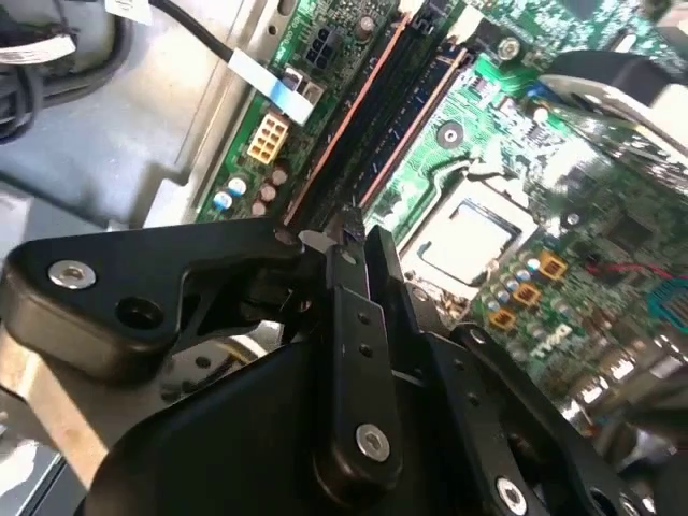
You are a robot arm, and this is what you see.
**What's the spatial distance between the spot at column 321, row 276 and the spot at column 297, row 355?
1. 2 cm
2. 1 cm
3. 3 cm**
3.

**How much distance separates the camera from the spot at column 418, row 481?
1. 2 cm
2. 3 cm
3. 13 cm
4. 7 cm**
4.

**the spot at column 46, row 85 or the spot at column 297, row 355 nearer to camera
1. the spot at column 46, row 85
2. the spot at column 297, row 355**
2.

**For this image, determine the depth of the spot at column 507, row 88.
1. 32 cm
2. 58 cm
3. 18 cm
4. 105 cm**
3.

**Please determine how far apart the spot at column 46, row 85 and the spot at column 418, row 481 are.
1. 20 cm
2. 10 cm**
1.

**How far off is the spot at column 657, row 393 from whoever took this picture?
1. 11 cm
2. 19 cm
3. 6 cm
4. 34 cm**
2.

